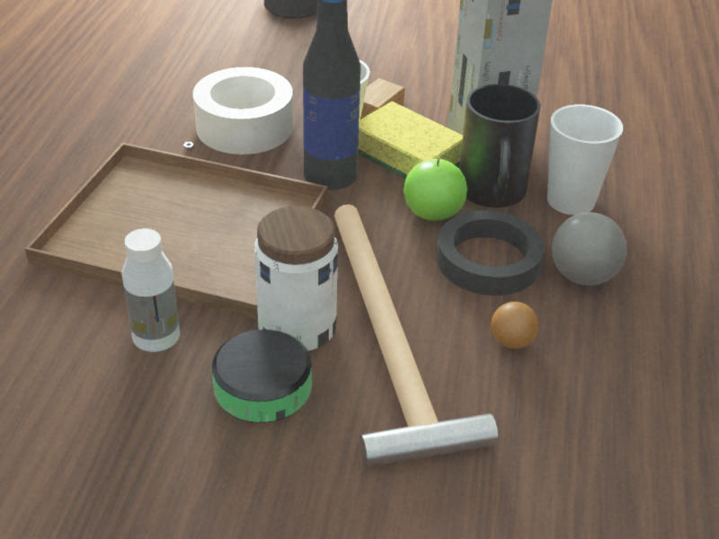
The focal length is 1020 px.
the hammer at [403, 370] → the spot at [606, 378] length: 0.19 meters
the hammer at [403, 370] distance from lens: 0.88 meters
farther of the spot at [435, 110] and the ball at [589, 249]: the spot at [435, 110]
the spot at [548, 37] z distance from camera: 1.40 meters
